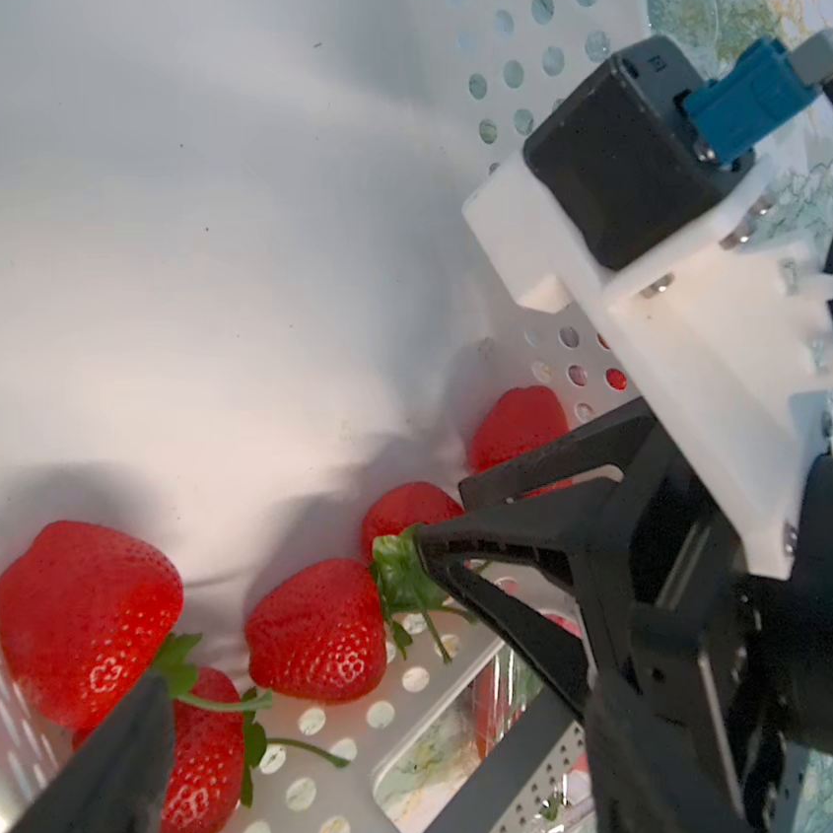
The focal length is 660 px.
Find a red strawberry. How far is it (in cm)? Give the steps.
Pixel: (312, 631)
Edge pixels: (246, 637), (381, 627)
Size in pixels = √((381 - 246)² + (637 - 627)²) = 135 px
Real size ≈ 4.1 cm
Depth = focal length × real size / size in pixels = 660 × 4.1 / 135 = 20.0 cm
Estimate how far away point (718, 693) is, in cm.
11.9
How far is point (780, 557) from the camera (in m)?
0.133
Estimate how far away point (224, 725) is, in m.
0.178
